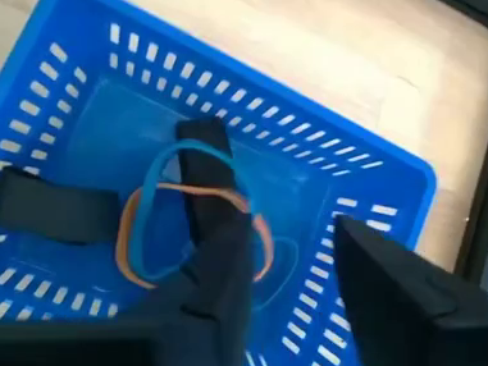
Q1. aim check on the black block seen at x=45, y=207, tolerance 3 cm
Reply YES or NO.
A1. NO

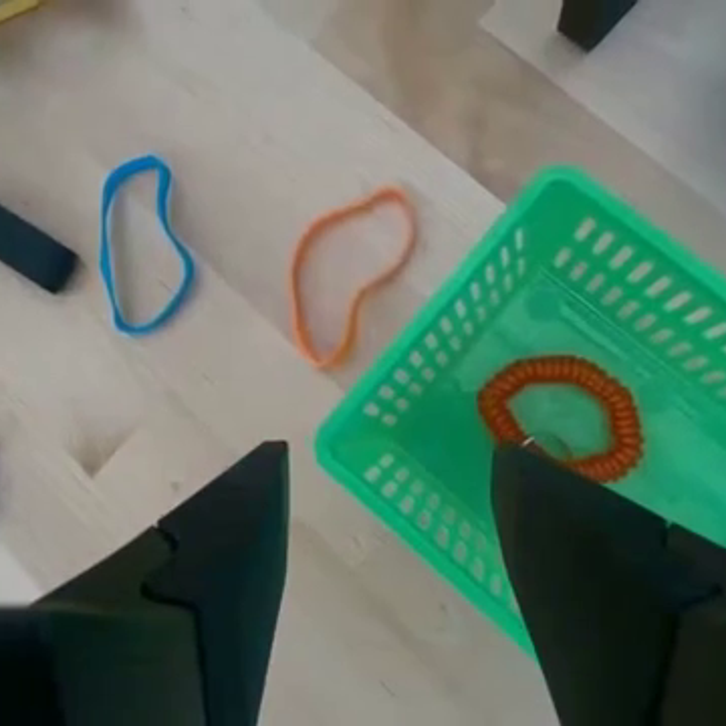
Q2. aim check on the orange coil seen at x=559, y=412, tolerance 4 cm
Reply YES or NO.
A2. NO

